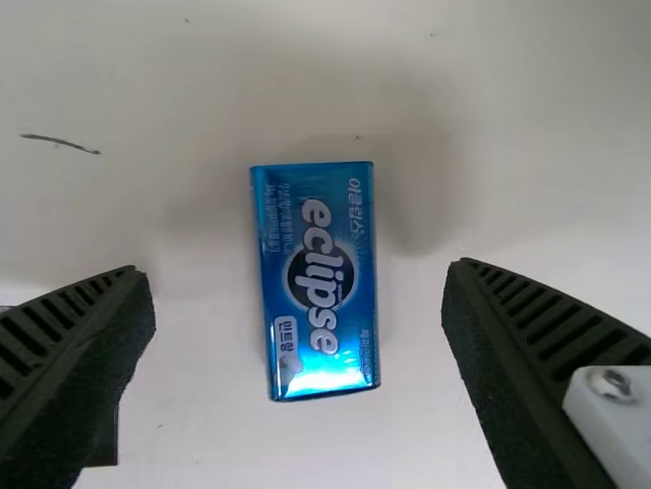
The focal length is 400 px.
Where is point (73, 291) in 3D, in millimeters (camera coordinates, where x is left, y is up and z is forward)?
(62, -13, 96)

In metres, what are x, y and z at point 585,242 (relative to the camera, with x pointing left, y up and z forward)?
(-0.104, -0.002, 0.158)

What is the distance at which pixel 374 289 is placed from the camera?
12.9 cm

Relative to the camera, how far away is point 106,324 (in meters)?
0.089

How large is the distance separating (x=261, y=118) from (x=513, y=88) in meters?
0.091

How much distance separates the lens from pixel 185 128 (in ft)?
0.419

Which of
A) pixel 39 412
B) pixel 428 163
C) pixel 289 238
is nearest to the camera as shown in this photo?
pixel 39 412

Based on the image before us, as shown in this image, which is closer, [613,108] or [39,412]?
[39,412]

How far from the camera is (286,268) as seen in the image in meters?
0.122

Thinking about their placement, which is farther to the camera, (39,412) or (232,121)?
(232,121)

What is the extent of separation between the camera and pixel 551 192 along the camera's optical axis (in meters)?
0.152

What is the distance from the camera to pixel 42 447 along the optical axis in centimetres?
6.7

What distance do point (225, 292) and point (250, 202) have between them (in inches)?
1.29

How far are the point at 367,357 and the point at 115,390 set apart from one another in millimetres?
74

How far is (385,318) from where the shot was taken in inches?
5.87

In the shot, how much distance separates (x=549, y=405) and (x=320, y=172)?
82 mm

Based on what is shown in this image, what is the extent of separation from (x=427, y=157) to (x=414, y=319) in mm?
61

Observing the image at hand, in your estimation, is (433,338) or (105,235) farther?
(433,338)

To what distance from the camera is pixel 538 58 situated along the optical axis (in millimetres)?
142

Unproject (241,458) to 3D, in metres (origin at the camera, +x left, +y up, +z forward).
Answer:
(0.032, -0.083, 0.149)

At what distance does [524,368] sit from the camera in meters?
0.075

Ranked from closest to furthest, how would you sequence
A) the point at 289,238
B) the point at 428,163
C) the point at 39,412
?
the point at 39,412
the point at 289,238
the point at 428,163

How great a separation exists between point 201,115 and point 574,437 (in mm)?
125
